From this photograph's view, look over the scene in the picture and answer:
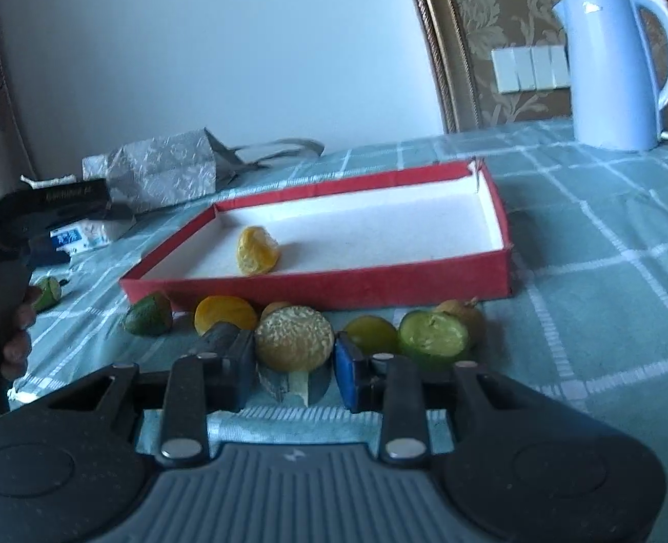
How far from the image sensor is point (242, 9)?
69.0cm

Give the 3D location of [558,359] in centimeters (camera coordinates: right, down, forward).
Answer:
(11.7, 4.7, 17.0)

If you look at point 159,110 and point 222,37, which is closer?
point 222,37

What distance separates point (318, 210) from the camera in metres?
0.417

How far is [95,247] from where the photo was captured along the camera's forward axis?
534mm

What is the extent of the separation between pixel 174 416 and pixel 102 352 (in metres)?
0.256

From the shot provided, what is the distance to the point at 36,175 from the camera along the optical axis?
970 mm

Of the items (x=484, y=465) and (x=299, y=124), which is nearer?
(x=484, y=465)

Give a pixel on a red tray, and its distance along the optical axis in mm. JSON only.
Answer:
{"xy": [318, 286], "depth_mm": 245}

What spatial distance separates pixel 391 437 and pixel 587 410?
0.438 feet

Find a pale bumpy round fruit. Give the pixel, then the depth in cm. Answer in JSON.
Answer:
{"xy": [295, 338], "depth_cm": 12.4}

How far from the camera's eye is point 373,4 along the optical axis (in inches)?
25.52

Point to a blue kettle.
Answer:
(615, 68)

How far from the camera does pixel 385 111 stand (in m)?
0.761

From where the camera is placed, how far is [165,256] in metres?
0.365

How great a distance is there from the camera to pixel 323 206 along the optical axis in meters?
0.415

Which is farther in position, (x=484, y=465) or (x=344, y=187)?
(x=344, y=187)

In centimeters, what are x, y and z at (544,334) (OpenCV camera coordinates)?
(11.8, 3.6, 18.9)

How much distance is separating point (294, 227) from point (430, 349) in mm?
266

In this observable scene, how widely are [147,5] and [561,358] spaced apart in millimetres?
1047
